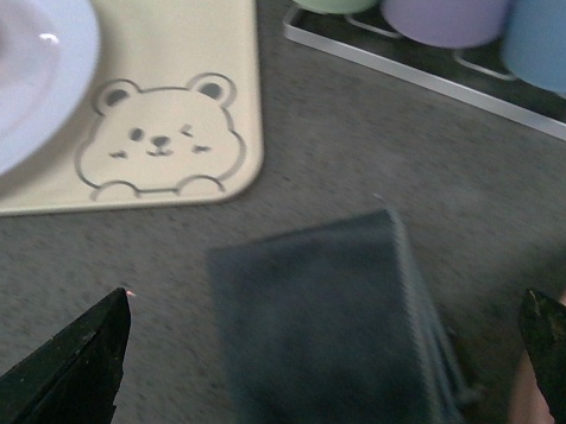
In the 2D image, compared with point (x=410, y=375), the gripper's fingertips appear higher.
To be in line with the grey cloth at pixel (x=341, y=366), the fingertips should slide 27 millimetres to the right.
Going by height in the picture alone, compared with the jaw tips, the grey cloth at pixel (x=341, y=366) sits lower.
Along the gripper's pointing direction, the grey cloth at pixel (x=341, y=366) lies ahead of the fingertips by 94 millimetres.
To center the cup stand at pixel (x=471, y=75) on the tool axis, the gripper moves 132 millimetres to the right and 25 millimetres down.
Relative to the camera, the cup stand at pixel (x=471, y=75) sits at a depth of 338 millimetres.
